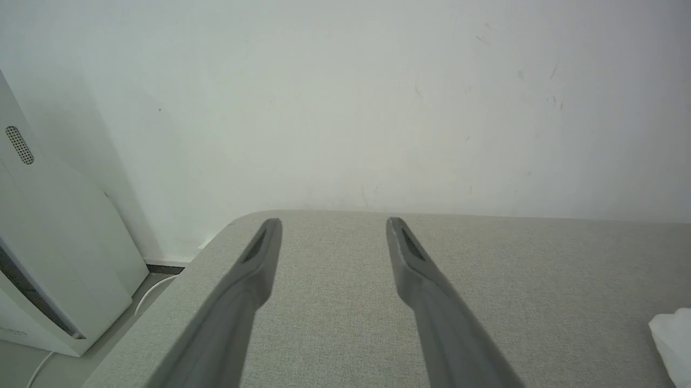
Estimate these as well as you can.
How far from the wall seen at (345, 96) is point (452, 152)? 275 millimetres
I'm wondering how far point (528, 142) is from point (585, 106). 125 millimetres
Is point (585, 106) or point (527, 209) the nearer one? Point (585, 106)
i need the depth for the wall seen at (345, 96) 588 millimetres
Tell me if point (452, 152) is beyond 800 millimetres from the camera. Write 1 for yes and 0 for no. 0
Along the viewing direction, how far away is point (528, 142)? 572 millimetres
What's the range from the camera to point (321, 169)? 677 millimetres
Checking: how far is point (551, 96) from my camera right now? 526 millimetres
